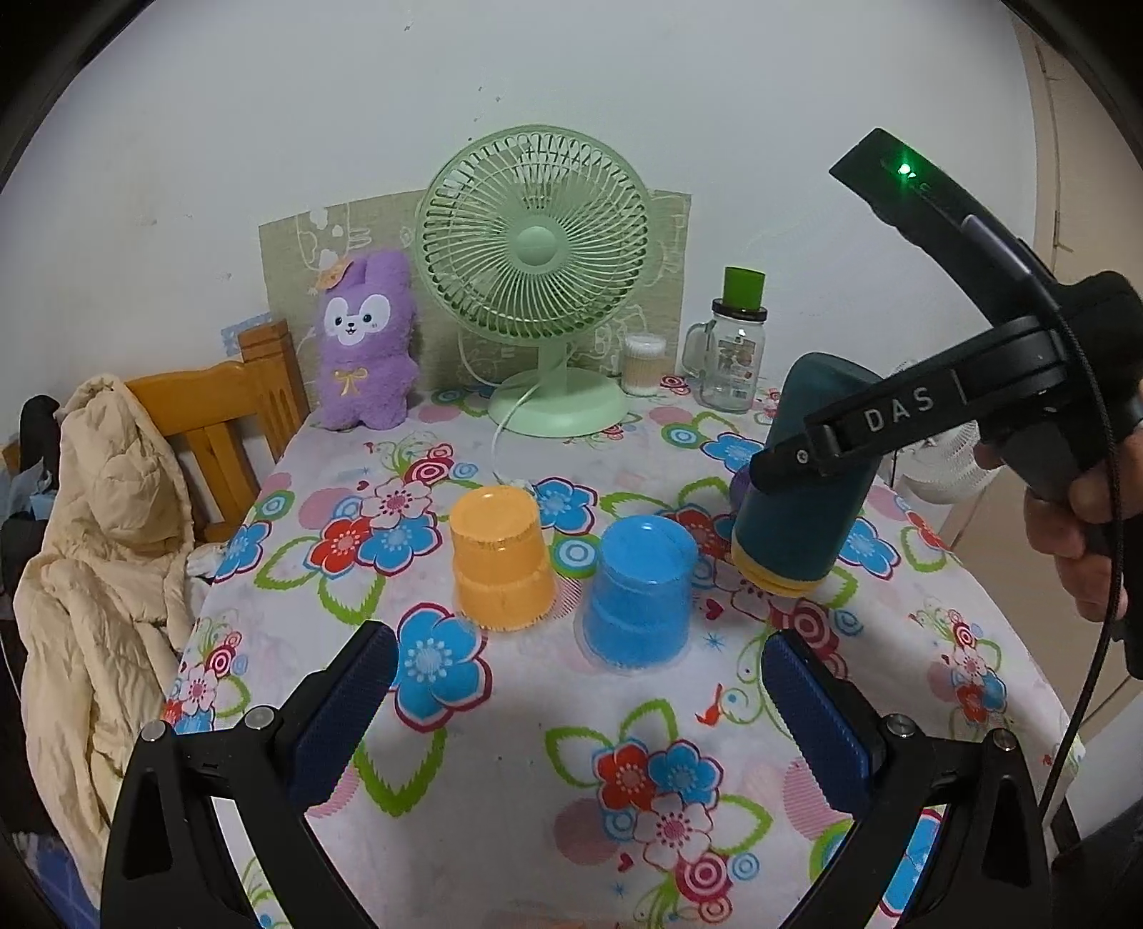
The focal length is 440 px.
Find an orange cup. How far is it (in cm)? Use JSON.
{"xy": [501, 558], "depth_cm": 23.8}
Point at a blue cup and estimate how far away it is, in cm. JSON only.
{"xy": [640, 594], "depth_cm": 21.6}
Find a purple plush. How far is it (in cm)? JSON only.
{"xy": [365, 344], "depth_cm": 44.5}
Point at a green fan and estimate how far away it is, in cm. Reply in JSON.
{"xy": [536, 272], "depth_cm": 33.7}
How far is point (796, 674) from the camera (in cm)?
8.8
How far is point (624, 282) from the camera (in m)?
0.370
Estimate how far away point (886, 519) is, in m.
0.372
